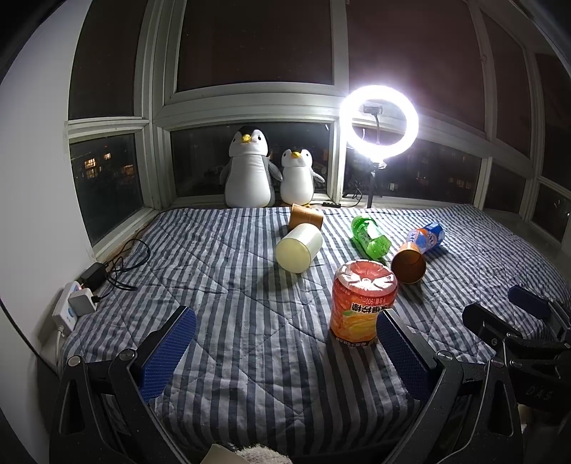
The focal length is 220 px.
Tell me which of the brown cup at (409, 263) and the green bottle at (369, 237) is more distant from the lens. Reply in plain English. The green bottle is the farther one.
I'm wondering whether the green bottle at (369, 237) is less wide than 10 cm. Yes or no? Yes
What's farther from the viewpoint: the orange bottle at (361, 303) or the white cup at (299, 247)? Reply in plain English. The white cup sits farther back.
